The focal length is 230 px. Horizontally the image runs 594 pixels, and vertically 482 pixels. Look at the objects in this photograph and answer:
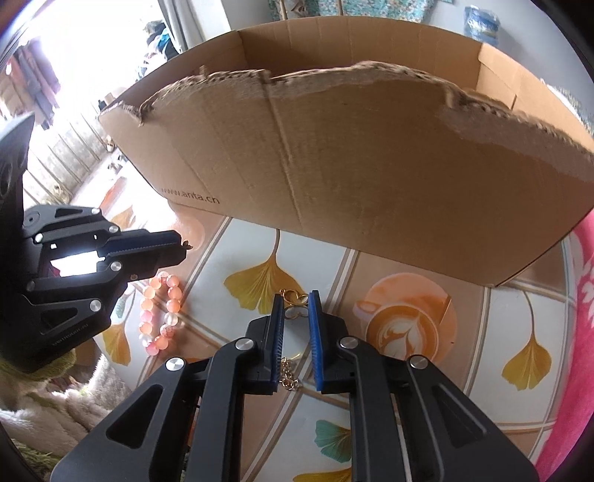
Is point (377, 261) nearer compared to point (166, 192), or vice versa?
point (377, 261)

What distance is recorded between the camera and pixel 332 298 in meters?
0.130

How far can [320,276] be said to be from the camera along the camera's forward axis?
138 mm

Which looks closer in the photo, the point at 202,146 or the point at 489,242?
the point at 489,242

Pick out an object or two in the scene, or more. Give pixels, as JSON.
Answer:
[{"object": "window", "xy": [74, 55]}, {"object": "gold chain", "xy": [295, 301]}, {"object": "pink bead bracelet", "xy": [162, 311]}]

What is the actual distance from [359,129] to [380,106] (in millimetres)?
12

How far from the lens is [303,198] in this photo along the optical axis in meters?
0.114

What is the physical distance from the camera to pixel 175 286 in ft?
0.484

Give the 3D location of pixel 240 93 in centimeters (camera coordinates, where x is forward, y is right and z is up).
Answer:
(6.5, -1.9, 5.3)

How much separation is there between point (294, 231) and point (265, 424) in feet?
0.405

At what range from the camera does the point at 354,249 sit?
0.142 meters

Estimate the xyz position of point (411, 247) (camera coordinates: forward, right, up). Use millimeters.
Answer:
(112, 64, -1)

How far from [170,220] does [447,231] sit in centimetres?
20.9

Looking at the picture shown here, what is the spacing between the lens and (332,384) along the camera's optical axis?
0.067 m

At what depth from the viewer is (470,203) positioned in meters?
0.067

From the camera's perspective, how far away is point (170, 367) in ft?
0.207

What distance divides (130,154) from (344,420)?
0.233 meters

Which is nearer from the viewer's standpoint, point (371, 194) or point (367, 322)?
point (371, 194)
